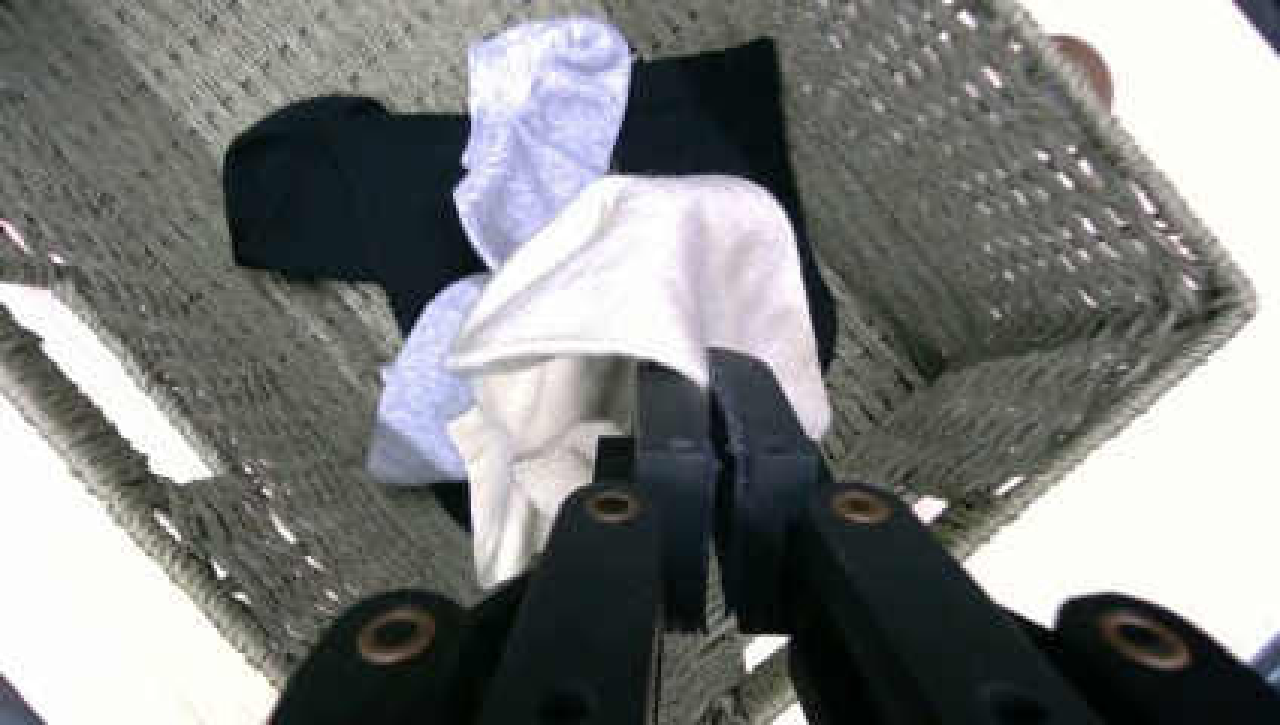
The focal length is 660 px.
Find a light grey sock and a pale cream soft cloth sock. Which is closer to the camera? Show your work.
Light grey sock: at (547, 70), depth: about 25.3 cm
Pale cream soft cloth sock: at (656, 279), depth: about 12.7 cm
Depths: 12.7 < 25.3
Closer to the camera: pale cream soft cloth sock
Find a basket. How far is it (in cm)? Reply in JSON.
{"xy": [1036, 285], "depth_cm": 23.2}
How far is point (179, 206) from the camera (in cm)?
27.6
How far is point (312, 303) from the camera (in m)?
0.278
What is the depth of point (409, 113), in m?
0.264
